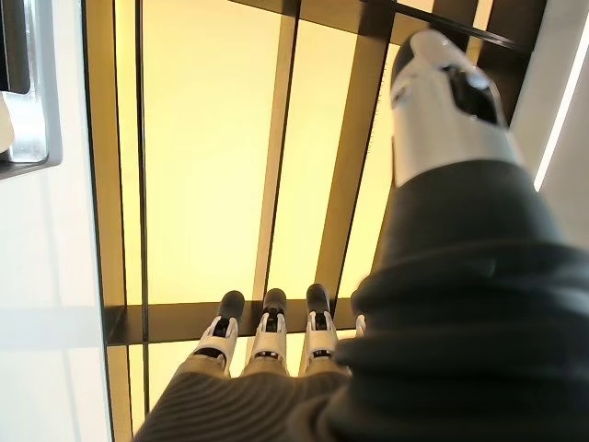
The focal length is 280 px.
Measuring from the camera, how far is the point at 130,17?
0.35 meters

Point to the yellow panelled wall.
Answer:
(213,148)

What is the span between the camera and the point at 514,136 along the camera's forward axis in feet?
1.80

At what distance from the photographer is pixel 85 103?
32.4 cm

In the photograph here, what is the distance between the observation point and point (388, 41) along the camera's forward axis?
440 mm

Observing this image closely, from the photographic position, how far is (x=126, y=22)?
34.7 centimetres

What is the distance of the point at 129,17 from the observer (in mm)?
346

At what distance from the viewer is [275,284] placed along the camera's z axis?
0.54m
